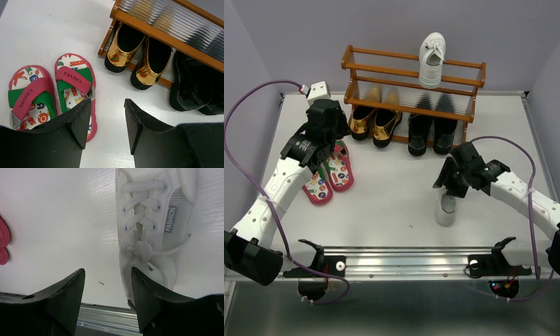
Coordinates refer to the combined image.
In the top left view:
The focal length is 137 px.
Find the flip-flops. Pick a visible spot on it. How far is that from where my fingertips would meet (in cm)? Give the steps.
Where the fingertips would meet: at (107, 100), depth: about 14.9 cm
Flip-flops: at (71, 78), depth: about 33.0 cm
Forward = object depth - fingertip depth = 33.0 - 14.9 = 18.1 cm
Right of the fingertips: about -9.3 cm
Down from the fingertips: about -3.3 cm
Distance = sqrt(forward^2 + right^2 + down^2) = sqrt(18.1^2 + (-9.3)^2 + (-3.3)^2) = 20.6 cm
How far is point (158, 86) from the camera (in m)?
0.467
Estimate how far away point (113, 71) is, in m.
0.410
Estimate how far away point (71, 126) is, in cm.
8.2
